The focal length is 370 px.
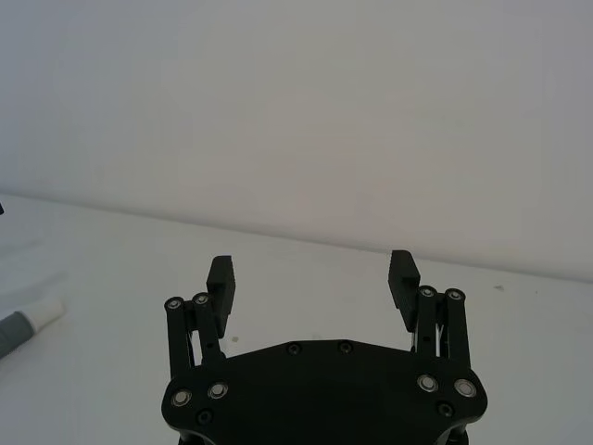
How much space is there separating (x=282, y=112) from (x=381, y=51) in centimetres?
12.4

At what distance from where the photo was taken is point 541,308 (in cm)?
37.7

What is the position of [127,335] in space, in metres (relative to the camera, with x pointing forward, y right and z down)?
(0.327, -0.155, 0.102)

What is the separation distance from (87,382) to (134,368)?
3.5cm

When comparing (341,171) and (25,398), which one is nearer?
(25,398)

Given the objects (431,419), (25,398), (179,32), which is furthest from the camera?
(179,32)

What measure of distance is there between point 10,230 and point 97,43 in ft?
0.842

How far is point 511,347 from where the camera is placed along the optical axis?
33.1cm

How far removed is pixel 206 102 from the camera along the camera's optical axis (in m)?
0.431

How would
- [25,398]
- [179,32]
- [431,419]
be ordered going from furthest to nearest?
[179,32] → [25,398] → [431,419]

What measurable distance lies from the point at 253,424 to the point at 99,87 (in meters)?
0.485

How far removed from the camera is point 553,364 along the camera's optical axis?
0.318 m

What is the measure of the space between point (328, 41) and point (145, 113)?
242mm

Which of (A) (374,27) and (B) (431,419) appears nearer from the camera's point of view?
(B) (431,419)

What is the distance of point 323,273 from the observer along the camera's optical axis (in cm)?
40.9

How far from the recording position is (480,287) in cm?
39.9

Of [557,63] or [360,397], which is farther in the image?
[557,63]

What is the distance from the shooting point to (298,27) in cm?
37.6

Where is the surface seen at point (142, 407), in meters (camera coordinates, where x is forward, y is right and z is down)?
(0.272, -0.118, 0.140)

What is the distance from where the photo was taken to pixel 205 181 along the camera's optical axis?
0.486 m

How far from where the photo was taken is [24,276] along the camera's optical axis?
0.387m

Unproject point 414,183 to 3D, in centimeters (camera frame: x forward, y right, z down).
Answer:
(43.1, 13.8, -4.7)

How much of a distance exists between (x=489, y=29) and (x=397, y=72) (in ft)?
0.298
